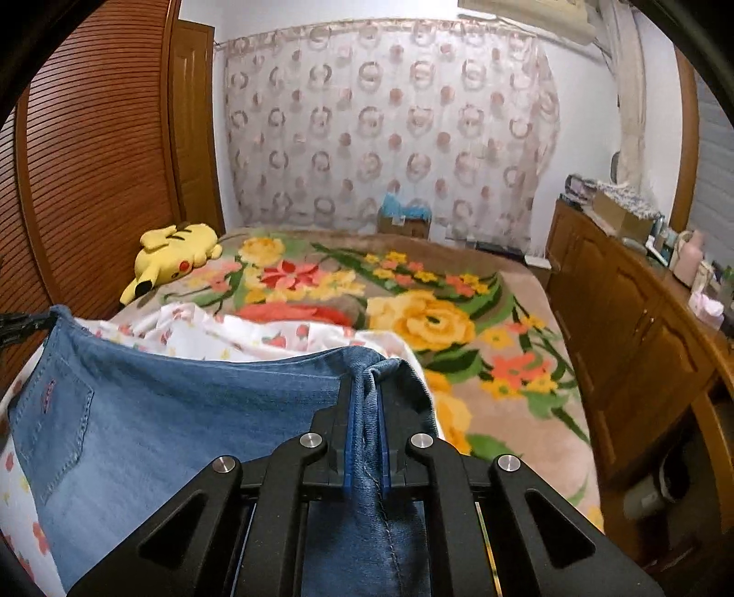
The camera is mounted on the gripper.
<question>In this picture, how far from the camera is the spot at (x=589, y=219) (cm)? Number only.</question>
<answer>106.2</answer>
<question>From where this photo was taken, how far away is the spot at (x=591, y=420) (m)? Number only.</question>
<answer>0.865</answer>
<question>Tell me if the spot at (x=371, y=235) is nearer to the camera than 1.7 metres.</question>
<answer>yes</answer>
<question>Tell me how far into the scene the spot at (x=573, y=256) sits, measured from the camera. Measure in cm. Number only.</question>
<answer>123.2</answer>
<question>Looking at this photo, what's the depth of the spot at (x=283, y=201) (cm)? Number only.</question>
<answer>187.2</answer>
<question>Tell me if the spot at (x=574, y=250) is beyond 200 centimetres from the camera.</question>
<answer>no</answer>
